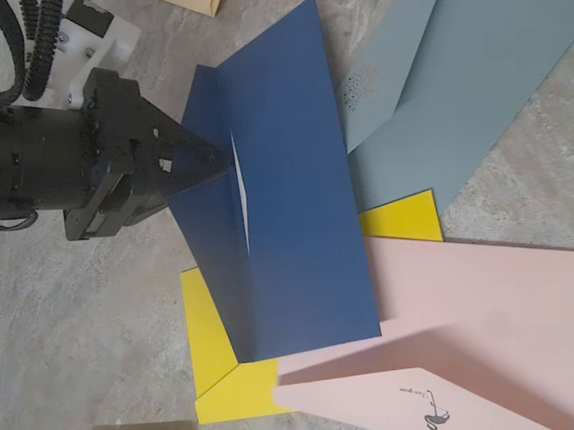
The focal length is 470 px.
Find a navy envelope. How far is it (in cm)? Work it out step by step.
Pixel: (269, 223)
Endpoints: (232, 54), (292, 353)
Size in the image = √((292 - 232)² + (353 - 54)²) = 305 px
Real size ≈ 22.1 cm
Depth = focal length × real size / size in the image = 470 × 22.1 / 305 = 34.1 cm
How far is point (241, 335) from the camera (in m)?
0.337
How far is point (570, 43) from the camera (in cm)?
26.6
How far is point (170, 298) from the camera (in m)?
0.396
